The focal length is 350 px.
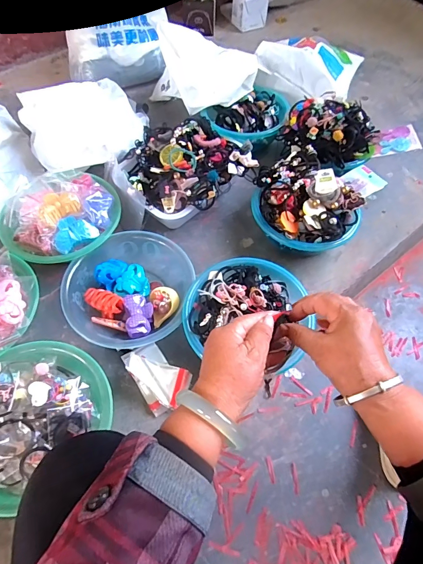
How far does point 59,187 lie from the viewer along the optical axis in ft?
2.391

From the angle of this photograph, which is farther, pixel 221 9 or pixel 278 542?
pixel 221 9

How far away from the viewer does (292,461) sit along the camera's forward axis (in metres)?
0.724

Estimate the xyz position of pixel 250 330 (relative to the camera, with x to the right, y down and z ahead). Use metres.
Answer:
(0.038, 0.048, 0.345)

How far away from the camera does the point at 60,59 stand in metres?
1.126

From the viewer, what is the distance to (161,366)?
0.619m

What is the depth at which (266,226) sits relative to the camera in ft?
2.326

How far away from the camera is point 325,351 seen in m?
0.320

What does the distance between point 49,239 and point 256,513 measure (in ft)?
2.191

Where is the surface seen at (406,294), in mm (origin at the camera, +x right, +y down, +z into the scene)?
(528, 33, 948)

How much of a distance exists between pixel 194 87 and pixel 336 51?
466 mm

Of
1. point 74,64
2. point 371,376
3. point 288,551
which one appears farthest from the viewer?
point 74,64

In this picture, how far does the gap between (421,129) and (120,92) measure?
85.5cm

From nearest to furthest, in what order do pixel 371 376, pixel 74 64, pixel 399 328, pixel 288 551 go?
pixel 371 376 < pixel 288 551 < pixel 399 328 < pixel 74 64

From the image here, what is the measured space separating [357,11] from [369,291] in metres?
1.143

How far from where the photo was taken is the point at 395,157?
36.22 inches

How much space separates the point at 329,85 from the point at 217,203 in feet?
1.508

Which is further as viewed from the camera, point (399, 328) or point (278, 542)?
point (399, 328)

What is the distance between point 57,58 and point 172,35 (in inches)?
19.68

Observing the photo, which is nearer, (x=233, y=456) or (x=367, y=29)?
(x=233, y=456)

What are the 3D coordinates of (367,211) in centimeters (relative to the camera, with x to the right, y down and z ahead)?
(37.2, -16.8, 83.6)

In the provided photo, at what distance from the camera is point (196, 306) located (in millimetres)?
620

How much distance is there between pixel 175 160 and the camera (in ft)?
2.385
